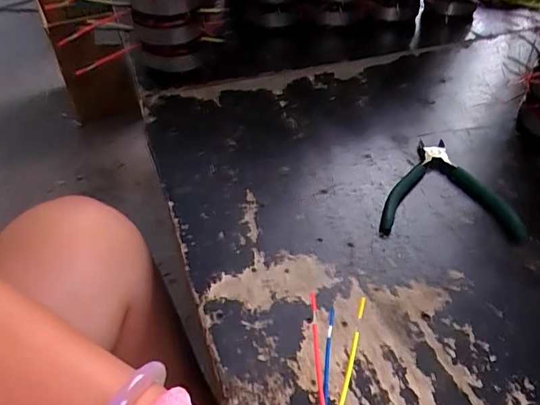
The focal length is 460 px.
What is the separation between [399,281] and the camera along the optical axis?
1.262 ft

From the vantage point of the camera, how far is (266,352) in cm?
33.7

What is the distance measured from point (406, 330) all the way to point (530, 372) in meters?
0.09

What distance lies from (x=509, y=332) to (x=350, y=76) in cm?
38.6

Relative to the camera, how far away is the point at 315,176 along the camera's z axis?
0.48 m

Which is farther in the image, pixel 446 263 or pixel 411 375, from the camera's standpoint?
pixel 446 263

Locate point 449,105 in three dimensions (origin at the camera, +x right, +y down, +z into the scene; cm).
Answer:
(22.7, -12.3, 56.7)

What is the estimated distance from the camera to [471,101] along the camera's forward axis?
22.33 inches

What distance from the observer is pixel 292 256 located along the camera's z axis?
401 mm

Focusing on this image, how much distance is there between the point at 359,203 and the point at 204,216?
0.491ft

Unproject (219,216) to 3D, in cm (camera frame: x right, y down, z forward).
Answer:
(-4.7, 1.3, 43.4)

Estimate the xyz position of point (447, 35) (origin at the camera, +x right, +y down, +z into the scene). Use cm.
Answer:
(29.8, -28.1, 75.4)

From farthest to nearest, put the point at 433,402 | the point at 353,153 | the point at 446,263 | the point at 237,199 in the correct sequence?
1. the point at 353,153
2. the point at 237,199
3. the point at 446,263
4. the point at 433,402

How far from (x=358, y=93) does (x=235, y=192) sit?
9.35 inches

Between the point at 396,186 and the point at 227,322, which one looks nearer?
the point at 227,322

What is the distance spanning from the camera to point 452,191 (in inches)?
18.21

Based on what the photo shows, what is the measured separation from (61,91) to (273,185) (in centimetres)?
138.4

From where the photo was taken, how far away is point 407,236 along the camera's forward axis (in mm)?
421

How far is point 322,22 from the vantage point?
2.274 feet

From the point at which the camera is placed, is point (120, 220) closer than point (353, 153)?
Yes

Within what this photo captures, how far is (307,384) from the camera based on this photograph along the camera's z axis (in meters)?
0.32

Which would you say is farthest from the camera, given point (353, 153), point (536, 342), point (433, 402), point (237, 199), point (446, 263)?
point (353, 153)

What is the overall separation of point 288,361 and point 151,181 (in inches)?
41.57
